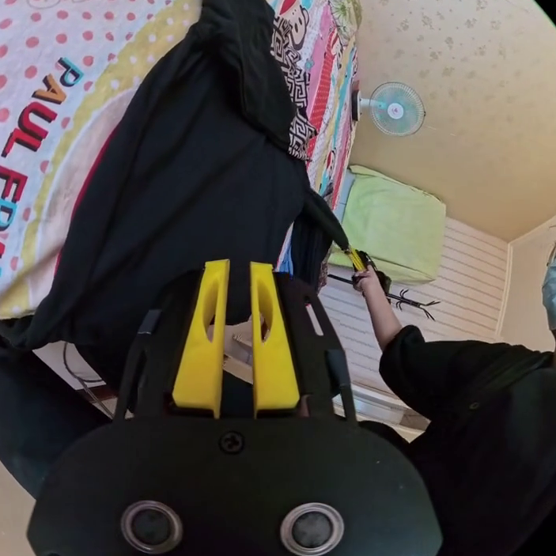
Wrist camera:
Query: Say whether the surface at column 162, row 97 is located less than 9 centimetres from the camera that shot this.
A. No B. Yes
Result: A
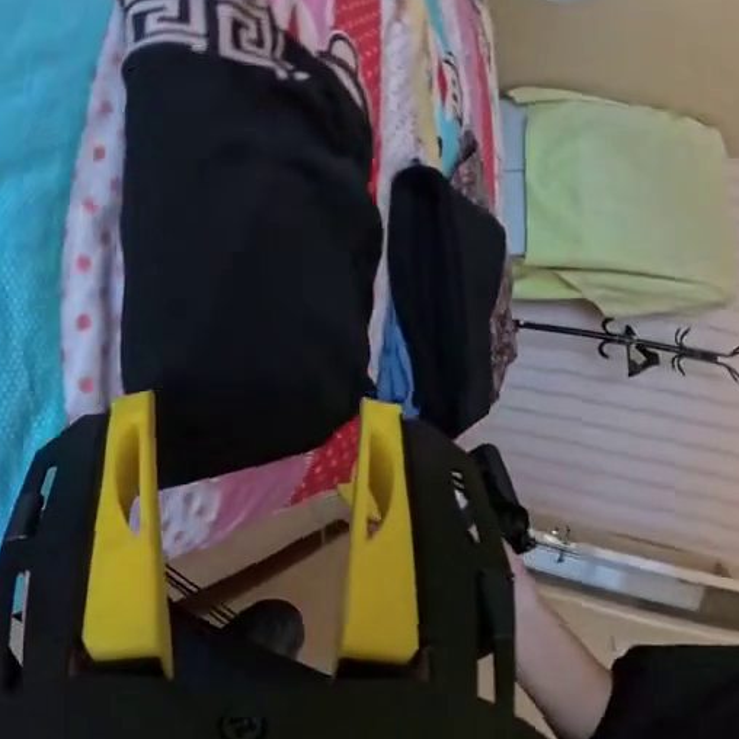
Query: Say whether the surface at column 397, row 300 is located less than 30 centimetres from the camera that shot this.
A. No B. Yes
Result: A
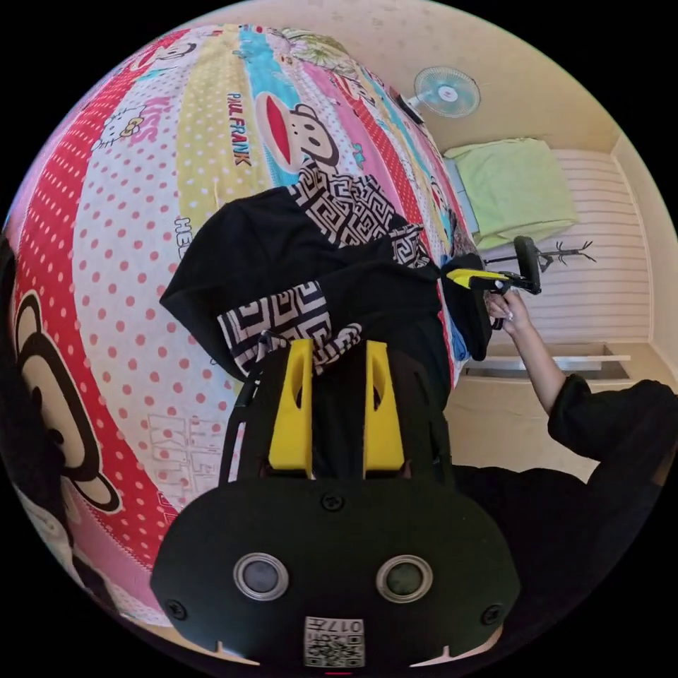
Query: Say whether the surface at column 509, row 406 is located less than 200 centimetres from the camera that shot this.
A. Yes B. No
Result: A
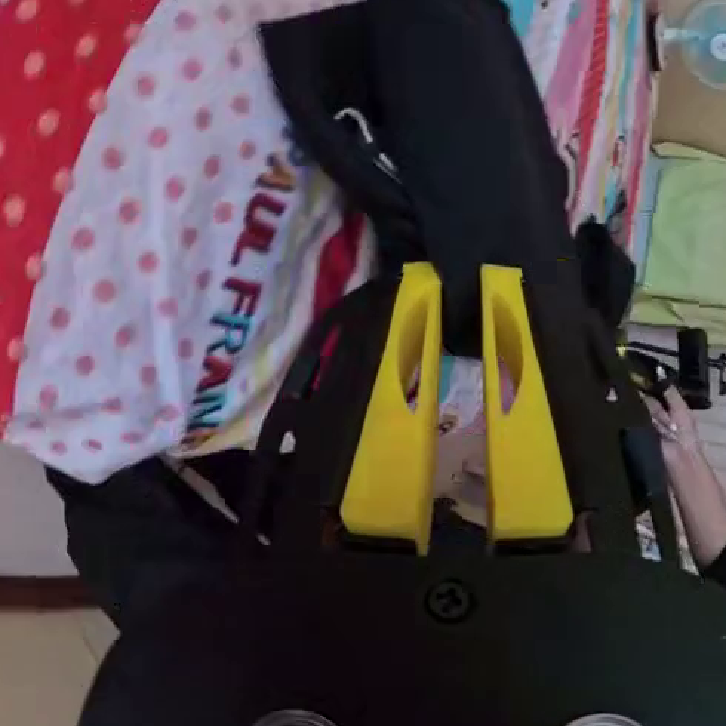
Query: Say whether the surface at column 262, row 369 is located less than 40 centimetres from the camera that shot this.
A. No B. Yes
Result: B
